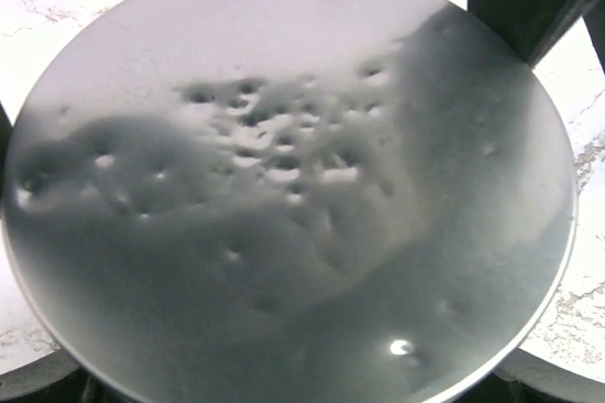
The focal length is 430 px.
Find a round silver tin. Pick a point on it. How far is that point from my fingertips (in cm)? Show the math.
Where the fingertips would meet: pixel (294, 306), depth: about 14.9 cm
Round silver tin: pixel (287, 207), depth: about 6.4 cm
Ahead = object depth - fingertip depth = 6.4 - 14.9 = -8.5 cm
Right of the fingertips: about 0.0 cm
Down from the fingertips: about -2.5 cm
Distance = sqrt(ahead^2 + right^2 + down^2) = sqrt((-8.5)^2 + 0.0^2 + (-2.5)^2) = 8.9 cm
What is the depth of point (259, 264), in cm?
6.1
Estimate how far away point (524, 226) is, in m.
0.06
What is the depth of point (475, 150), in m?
0.07
